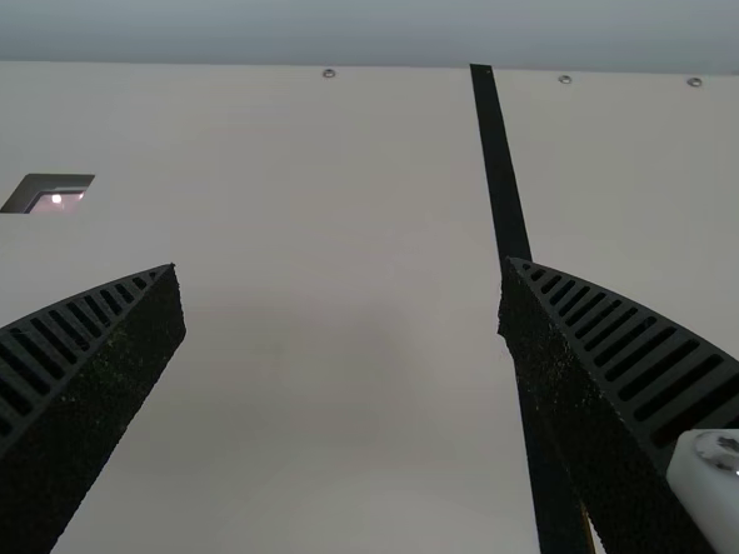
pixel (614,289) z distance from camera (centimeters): 35.6
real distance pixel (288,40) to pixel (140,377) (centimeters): 56.7
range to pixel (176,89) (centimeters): 52.3
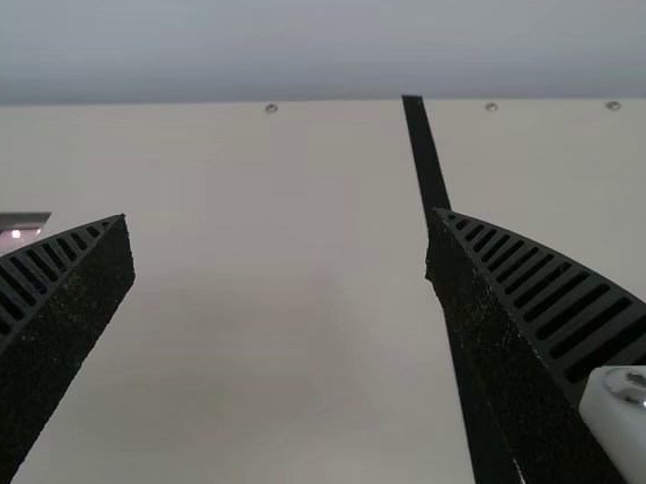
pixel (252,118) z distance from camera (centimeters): 51.8
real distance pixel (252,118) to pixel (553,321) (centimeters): 48.1
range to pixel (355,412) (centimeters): 28.7
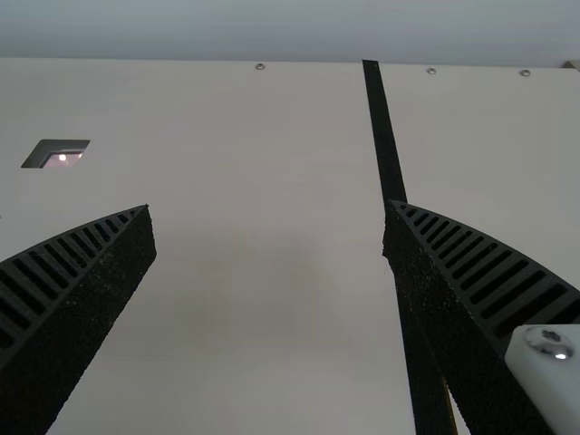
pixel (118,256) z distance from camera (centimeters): 10.0
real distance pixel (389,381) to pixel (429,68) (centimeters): 46.4
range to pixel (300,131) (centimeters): 44.3
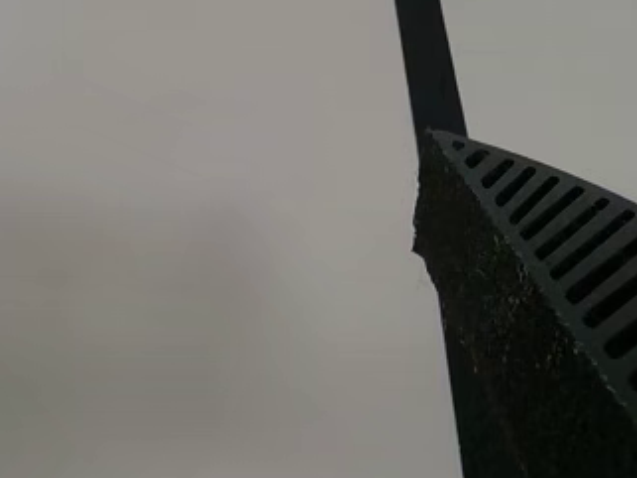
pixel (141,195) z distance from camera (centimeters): 34.1
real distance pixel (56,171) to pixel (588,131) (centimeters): 25.3
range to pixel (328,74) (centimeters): 39.5
